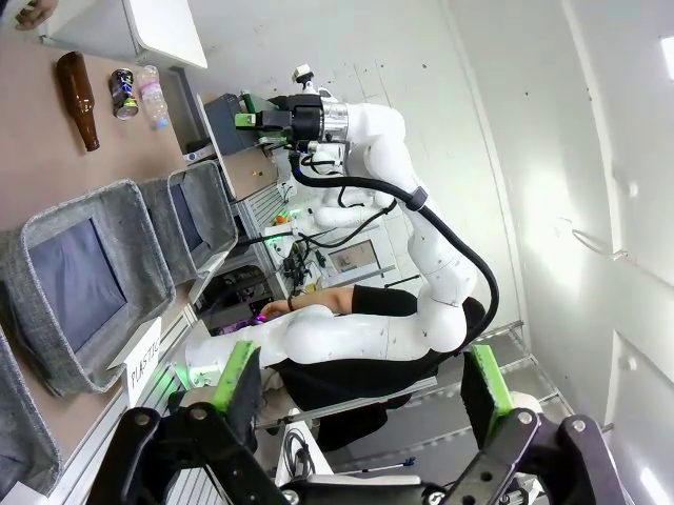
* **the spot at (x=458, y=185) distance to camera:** 369.2 cm
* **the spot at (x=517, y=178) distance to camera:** 317.4 cm
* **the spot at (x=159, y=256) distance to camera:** 59.2 cm
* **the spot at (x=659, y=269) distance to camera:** 150.1 cm
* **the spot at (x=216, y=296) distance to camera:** 230.1 cm
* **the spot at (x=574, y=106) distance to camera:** 184.0 cm
